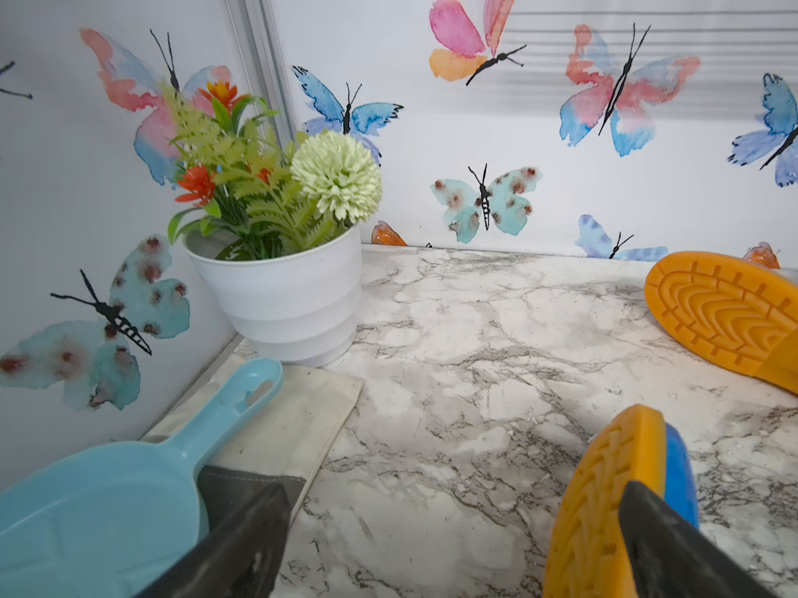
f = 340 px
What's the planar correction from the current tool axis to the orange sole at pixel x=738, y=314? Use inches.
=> It's 9.5 inches right and 1.8 inches down.
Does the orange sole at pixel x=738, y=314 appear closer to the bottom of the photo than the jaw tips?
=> No.
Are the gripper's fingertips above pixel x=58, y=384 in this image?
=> No.
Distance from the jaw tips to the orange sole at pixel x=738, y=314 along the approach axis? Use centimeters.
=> Approx. 18.3 centimeters.
